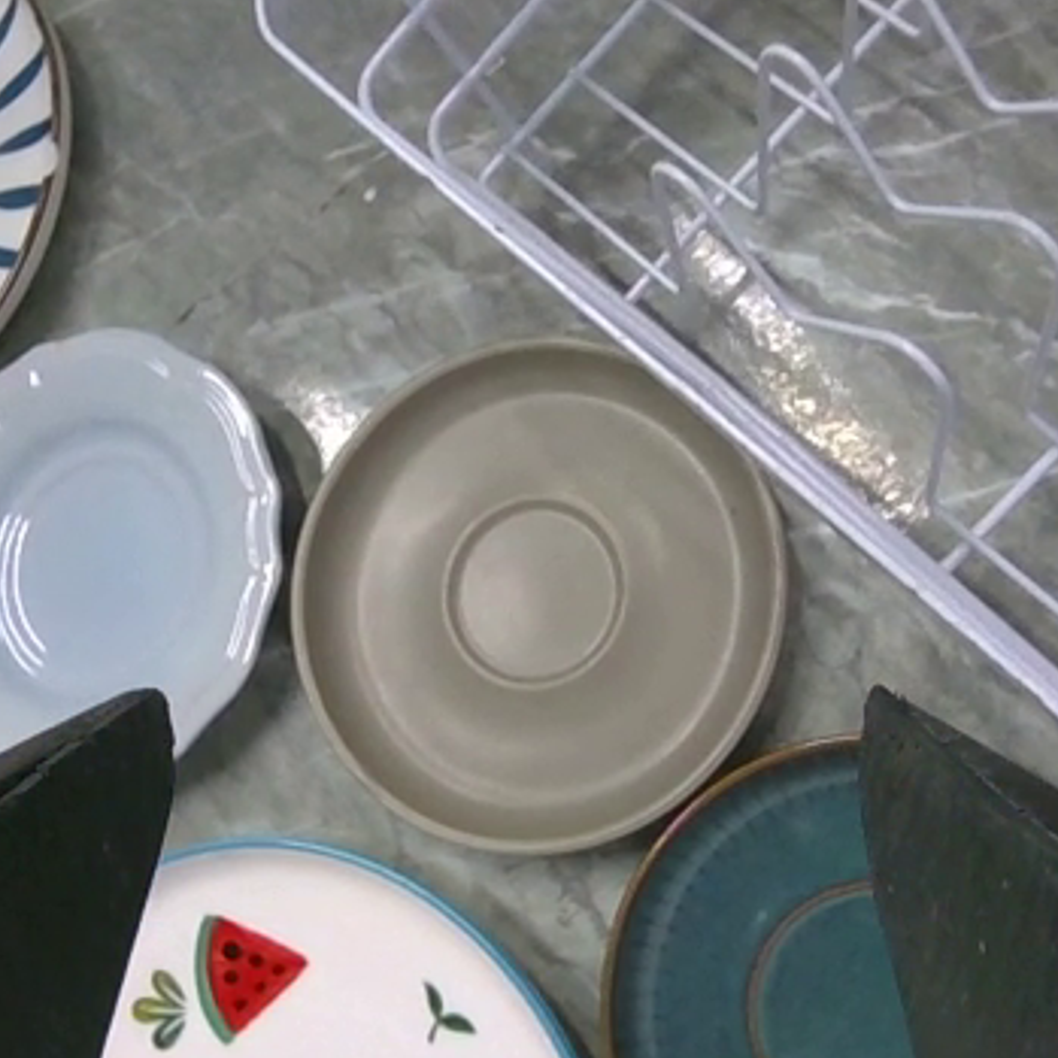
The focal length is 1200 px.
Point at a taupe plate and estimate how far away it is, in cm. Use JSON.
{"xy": [538, 583], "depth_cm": 33.9}
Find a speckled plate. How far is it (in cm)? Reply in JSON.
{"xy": [759, 1050], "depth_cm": 29.9}
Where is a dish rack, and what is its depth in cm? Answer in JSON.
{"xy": [1044, 195], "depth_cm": 31.6}
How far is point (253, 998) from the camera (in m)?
0.34
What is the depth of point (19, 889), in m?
0.11
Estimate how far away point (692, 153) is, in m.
0.35
